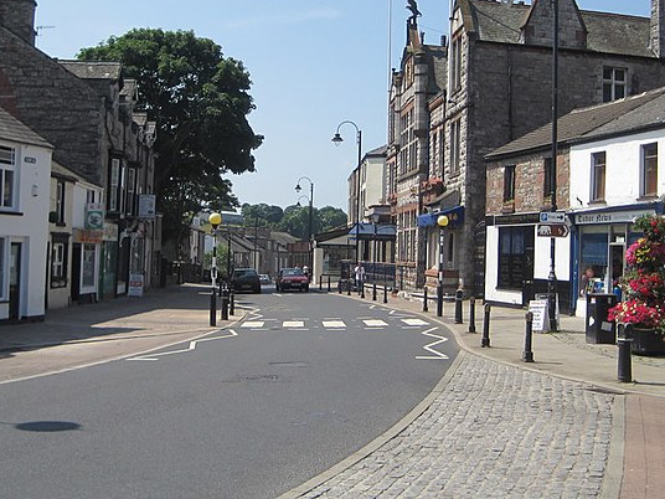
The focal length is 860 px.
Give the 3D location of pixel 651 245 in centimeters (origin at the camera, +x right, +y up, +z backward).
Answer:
(655, 8, -1724)

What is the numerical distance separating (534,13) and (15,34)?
22927 mm

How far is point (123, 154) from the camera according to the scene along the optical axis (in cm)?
3926

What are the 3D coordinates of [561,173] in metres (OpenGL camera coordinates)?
(8.31, 2.77, -30.65)

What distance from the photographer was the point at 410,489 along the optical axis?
7383 millimetres

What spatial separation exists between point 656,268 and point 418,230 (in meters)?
28.9

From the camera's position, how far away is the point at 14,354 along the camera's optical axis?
726 inches

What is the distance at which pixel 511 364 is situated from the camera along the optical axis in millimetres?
16455

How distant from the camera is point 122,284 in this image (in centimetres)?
4166

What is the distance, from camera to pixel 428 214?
43085 mm

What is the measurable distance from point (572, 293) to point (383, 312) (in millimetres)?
7335

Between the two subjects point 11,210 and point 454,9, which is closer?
point 11,210

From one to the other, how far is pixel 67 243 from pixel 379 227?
25.7 metres

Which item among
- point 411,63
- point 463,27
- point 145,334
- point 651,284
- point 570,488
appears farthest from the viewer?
point 411,63

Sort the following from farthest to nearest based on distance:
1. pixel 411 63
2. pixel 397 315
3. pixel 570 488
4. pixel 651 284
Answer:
pixel 411 63, pixel 397 315, pixel 651 284, pixel 570 488

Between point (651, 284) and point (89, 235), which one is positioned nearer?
point (651, 284)

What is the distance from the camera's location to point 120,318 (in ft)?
93.9

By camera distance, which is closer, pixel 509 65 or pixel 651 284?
pixel 651 284

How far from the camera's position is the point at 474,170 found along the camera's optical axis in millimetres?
39548

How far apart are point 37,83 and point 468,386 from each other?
1098 inches

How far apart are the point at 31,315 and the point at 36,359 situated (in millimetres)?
8696

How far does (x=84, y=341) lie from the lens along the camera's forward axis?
21.2 metres

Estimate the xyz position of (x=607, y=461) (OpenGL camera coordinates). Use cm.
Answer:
(271, -209, -841)
